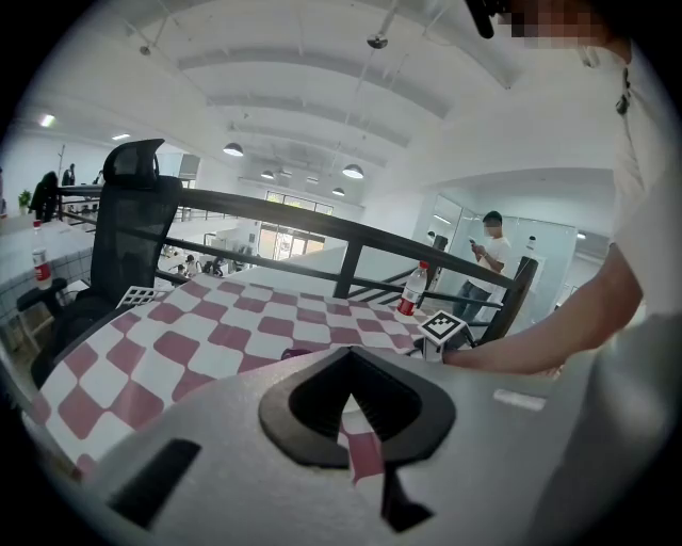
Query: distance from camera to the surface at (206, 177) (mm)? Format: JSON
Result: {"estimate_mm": 3453}
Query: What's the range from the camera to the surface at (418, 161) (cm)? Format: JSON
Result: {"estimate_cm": 296.7}
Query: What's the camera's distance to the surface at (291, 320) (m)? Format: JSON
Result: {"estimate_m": 0.415}
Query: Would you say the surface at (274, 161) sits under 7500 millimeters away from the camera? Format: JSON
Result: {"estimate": true}
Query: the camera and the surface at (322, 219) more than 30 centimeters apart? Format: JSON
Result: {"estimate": true}
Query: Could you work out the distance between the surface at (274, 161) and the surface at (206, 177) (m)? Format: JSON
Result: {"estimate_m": 2.367}
